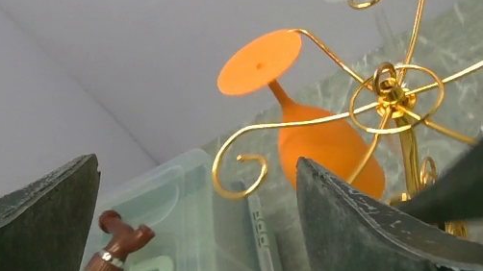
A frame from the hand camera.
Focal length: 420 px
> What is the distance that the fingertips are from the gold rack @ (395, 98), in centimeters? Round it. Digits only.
16
